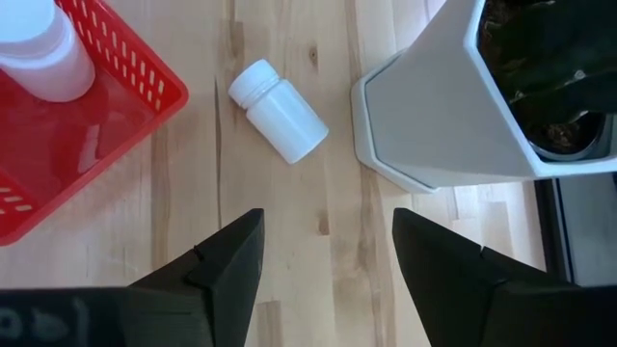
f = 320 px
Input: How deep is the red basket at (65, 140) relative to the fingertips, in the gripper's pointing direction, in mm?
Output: Around 92 millimeters
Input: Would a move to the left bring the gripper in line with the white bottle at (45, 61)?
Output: Yes
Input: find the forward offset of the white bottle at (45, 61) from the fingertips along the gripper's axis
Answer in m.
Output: Around 0.063 meters
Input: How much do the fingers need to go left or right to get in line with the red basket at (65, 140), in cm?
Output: 16.1 centimeters to the left
